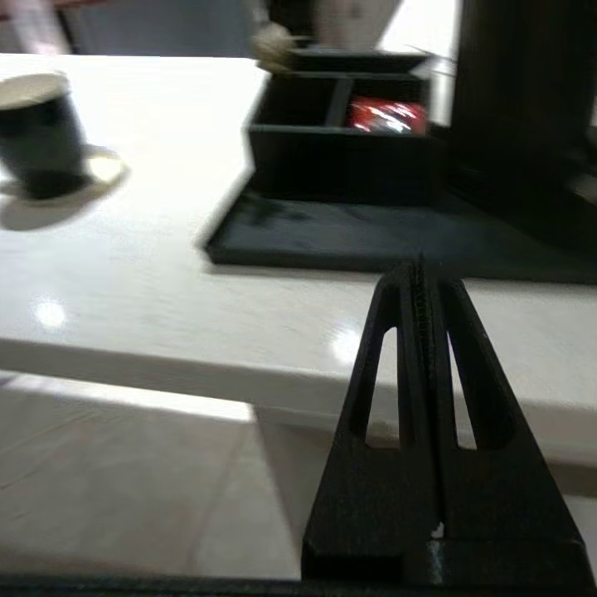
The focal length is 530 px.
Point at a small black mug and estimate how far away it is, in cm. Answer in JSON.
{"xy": [20, 109], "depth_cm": 44.4}
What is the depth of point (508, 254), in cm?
39.2
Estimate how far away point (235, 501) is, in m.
1.129
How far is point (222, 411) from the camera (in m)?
1.294
